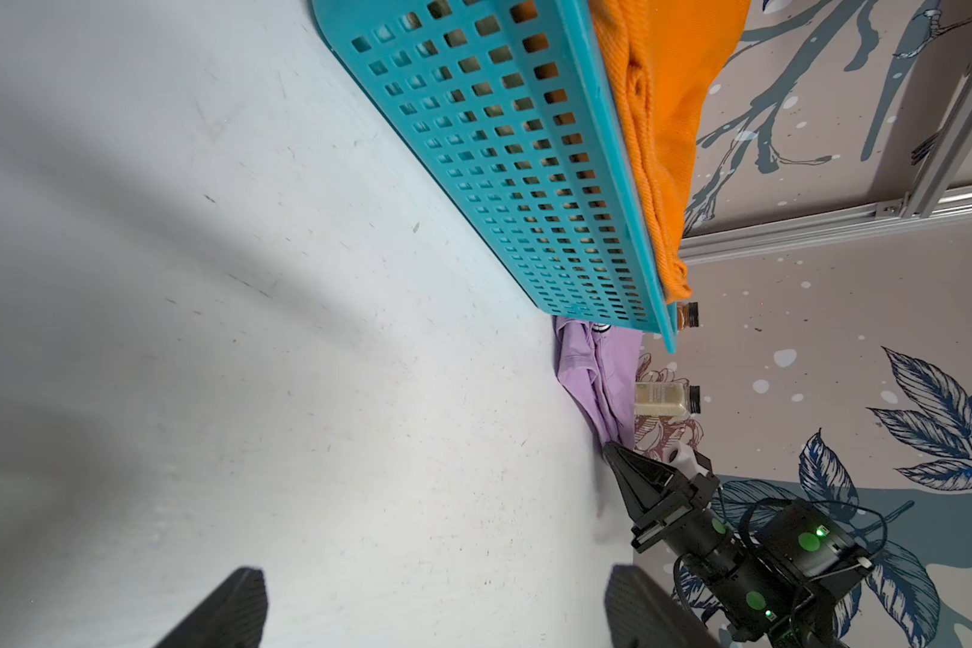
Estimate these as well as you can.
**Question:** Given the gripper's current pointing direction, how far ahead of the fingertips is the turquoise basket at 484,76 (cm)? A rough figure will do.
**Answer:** 12

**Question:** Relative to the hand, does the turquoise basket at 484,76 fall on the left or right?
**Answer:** right

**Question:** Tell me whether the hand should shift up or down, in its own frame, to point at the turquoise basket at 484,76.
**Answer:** up

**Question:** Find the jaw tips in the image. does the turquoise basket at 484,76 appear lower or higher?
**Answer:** higher

